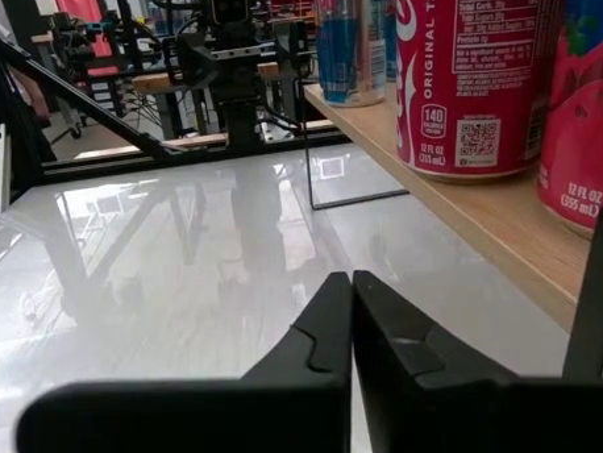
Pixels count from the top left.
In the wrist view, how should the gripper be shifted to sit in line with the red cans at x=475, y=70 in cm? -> right 5.8, then up 5.5
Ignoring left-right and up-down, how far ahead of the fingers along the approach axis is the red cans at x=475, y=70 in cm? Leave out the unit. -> 9.1
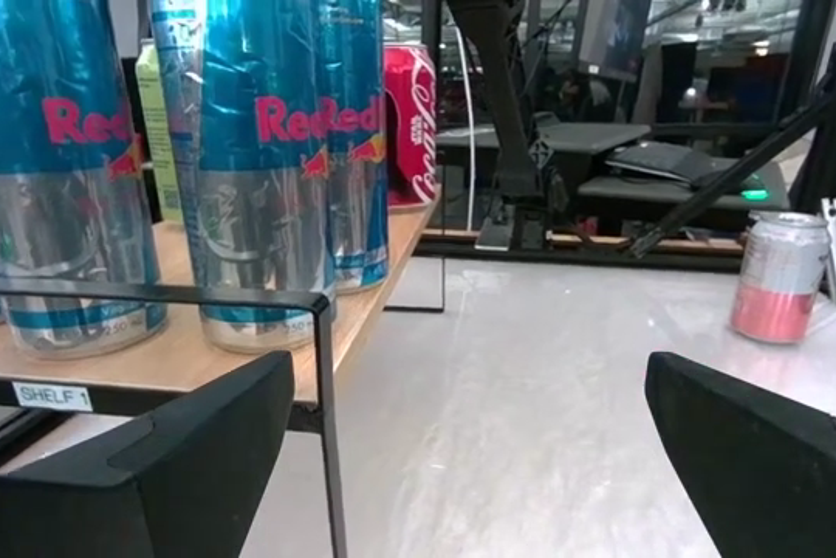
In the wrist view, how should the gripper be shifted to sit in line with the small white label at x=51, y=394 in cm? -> left 13.1, then down 3.4
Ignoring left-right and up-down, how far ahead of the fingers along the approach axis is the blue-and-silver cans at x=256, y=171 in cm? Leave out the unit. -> 6.1
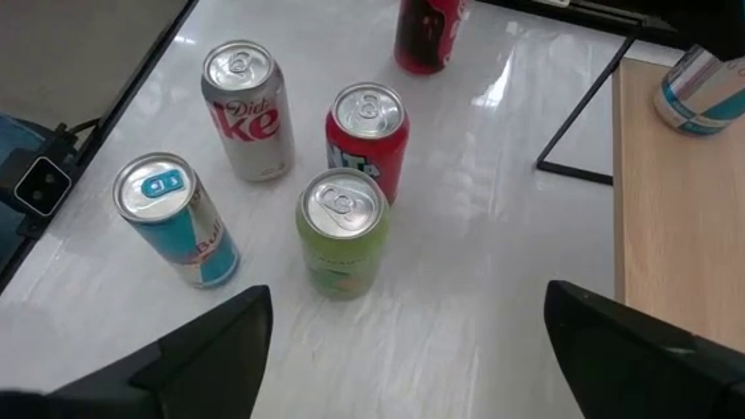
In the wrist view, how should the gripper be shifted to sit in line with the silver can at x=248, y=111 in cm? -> left 10.7, then up 3.1
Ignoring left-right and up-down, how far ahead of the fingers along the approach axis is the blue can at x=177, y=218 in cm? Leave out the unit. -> 16.2
